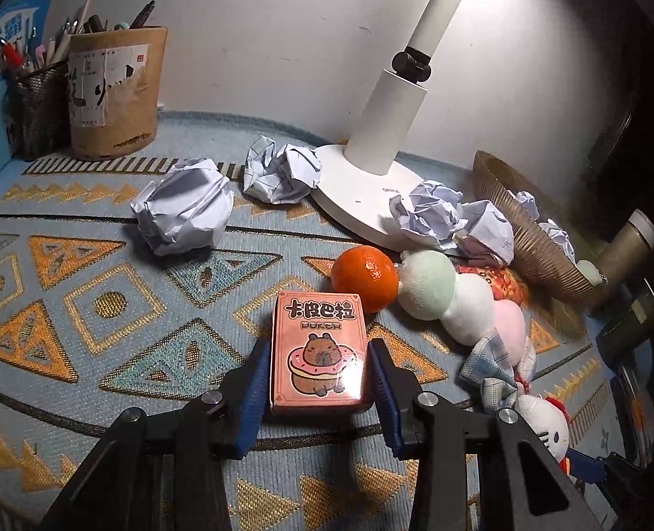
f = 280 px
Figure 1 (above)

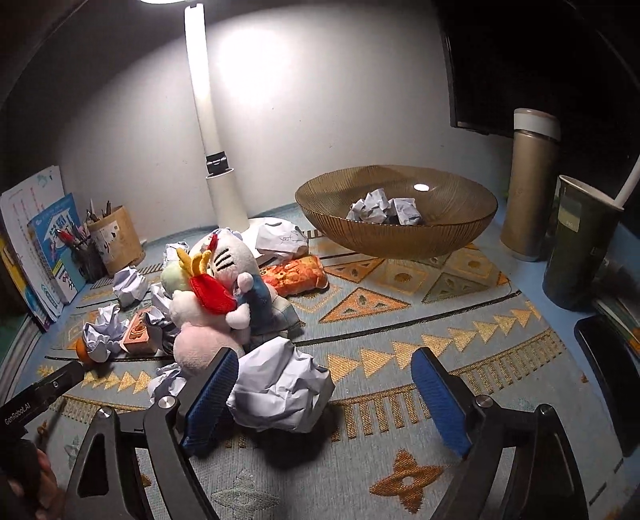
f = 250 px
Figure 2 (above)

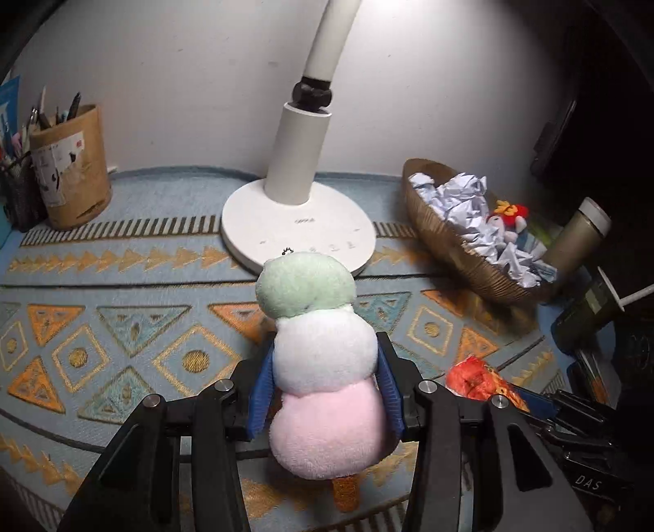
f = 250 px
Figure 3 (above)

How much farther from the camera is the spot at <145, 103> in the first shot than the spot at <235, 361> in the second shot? 6.7 centimetres
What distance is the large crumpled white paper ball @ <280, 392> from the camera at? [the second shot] 12.3 centimetres
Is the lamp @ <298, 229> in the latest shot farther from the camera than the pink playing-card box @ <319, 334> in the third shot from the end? yes
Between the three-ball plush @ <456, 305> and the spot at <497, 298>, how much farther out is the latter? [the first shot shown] 2.9 centimetres
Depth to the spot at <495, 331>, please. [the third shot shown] 24.3 centimetres
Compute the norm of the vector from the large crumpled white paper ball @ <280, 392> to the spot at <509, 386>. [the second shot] 16.8 centimetres
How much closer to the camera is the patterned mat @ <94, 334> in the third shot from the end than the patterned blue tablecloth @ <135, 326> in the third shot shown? 4.6 centimetres
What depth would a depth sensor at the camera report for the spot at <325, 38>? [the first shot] 21.9 centimetres
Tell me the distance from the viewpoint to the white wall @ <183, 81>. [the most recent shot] 18.2 centimetres
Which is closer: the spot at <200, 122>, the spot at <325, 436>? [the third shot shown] the spot at <325, 436>
